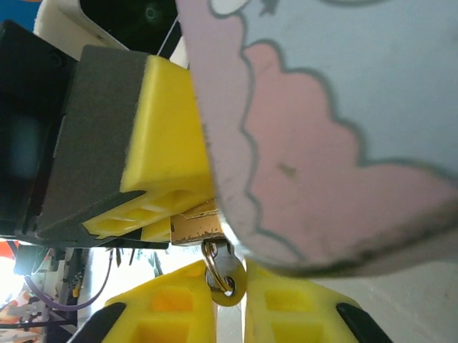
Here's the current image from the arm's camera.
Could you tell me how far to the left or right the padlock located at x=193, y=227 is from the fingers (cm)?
left: 1.1 centimeters
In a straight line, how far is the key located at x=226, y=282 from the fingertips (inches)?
0.5 inches
